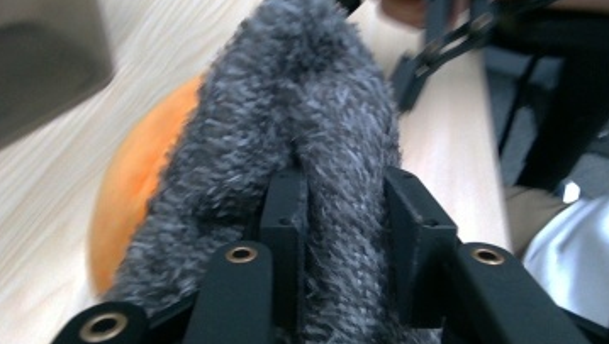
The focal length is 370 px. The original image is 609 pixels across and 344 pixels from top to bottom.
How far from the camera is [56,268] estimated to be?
19.3cm

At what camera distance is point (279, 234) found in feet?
0.24

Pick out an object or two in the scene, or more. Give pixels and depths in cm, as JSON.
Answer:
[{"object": "grey fuzzy cloth", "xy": [306, 138], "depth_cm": 9.3}]

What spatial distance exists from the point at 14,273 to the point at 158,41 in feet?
0.69

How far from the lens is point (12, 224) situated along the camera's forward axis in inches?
8.09

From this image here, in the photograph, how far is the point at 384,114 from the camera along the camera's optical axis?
9.6 cm

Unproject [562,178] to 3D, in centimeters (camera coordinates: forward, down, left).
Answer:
(49.5, 0.9, -35.2)

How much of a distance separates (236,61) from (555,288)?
321 millimetres

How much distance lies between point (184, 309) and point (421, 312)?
4.9 cm

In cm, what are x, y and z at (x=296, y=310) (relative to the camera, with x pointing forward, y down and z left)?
(7.7, 2.9, 0.2)

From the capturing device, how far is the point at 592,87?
1.292 ft

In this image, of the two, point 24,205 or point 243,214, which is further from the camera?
point 24,205

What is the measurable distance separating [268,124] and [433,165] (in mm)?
196

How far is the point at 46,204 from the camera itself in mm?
215

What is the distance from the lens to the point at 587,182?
115.9 centimetres

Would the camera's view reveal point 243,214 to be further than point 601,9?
No

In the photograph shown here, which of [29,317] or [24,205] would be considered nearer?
[29,317]

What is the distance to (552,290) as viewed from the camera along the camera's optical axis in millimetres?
290
